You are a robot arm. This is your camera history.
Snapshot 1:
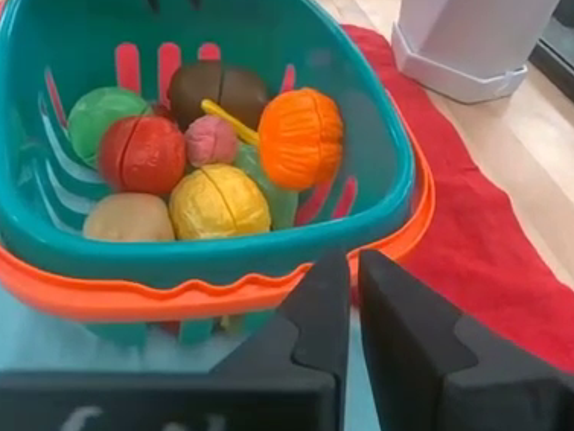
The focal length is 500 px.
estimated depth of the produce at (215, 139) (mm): 264
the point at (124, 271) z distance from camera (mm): 154
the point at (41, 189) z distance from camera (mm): 227
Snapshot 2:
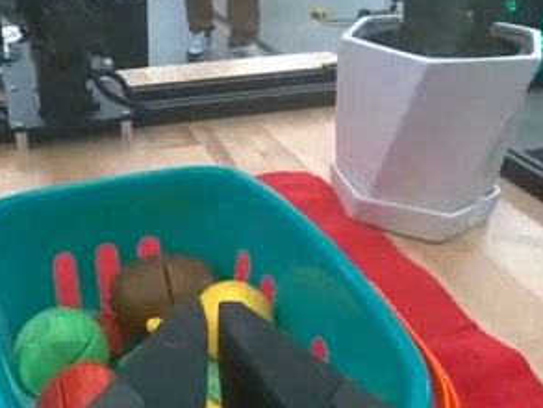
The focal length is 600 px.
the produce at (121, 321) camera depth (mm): 342
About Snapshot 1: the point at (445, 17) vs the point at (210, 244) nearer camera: point at (210, 244)
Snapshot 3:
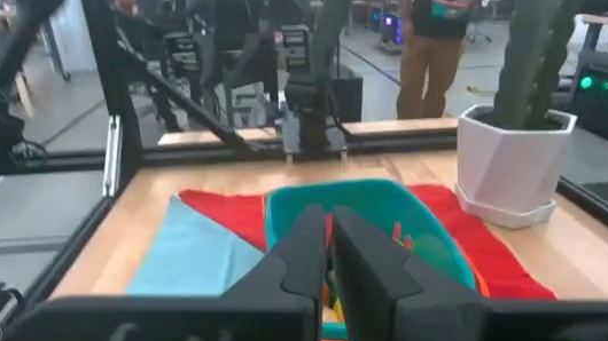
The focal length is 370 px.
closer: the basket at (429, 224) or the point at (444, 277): point at (444, 277)
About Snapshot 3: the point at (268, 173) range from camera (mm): 690
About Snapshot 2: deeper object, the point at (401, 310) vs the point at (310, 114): point at (310, 114)
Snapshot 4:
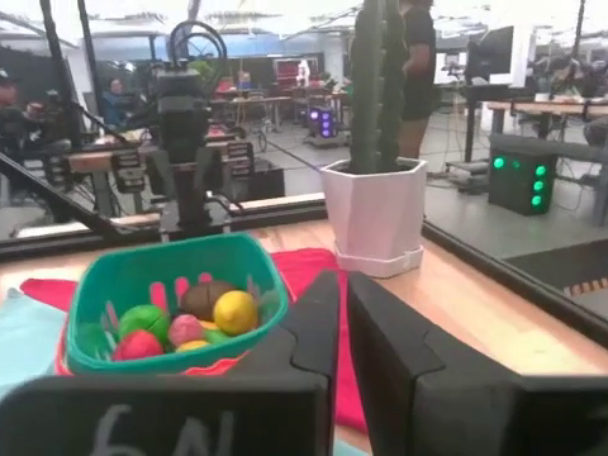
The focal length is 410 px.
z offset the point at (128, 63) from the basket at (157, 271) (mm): 3218
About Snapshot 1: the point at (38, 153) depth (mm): 236
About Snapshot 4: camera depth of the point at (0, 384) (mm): 380
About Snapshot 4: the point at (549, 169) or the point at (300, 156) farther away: point at (300, 156)
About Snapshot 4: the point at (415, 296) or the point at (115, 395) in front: point at (115, 395)
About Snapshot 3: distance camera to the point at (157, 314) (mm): 34
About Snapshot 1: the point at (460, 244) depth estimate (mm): 306
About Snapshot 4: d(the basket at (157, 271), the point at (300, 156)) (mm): 4474
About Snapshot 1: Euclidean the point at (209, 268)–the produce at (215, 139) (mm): 119
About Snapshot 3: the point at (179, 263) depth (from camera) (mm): 460
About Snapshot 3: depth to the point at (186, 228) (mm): 529
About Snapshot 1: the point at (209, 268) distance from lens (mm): 160
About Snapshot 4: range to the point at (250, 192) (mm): 2693
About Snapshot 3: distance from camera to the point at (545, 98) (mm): 480
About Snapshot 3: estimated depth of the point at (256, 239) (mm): 497
